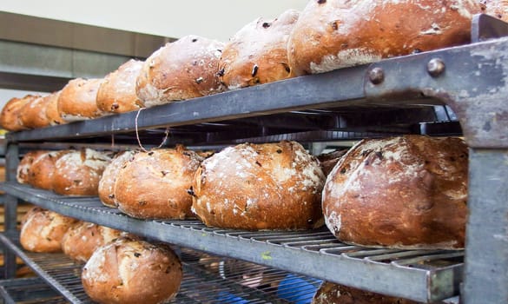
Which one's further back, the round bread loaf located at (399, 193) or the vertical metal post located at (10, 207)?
The vertical metal post.
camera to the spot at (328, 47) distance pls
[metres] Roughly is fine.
1.15 metres.
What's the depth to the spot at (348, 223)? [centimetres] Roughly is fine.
117 centimetres.
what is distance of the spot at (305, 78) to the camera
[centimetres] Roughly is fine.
118 centimetres.
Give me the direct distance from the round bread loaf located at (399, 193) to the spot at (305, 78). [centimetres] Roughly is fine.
24 centimetres.
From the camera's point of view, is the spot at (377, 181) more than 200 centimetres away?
No.
